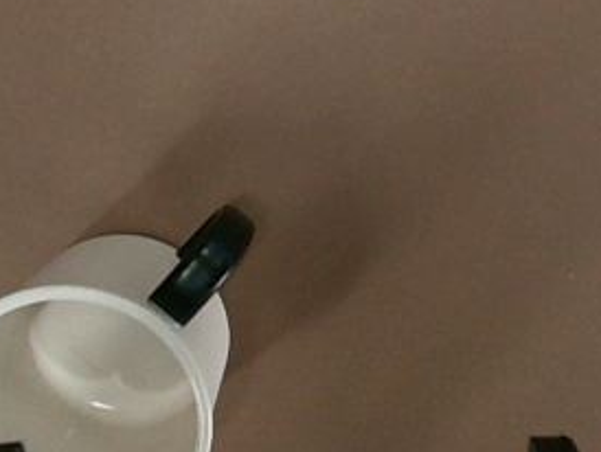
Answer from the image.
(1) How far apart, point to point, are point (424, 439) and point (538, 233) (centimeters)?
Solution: Around 10.5 cm.
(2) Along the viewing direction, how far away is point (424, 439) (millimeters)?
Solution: 385 mm.
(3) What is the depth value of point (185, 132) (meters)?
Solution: Approximately 0.354 m.
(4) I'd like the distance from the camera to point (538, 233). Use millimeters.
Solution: I'd say 359 mm.
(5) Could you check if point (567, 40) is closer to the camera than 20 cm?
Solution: No
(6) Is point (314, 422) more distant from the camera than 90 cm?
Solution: No
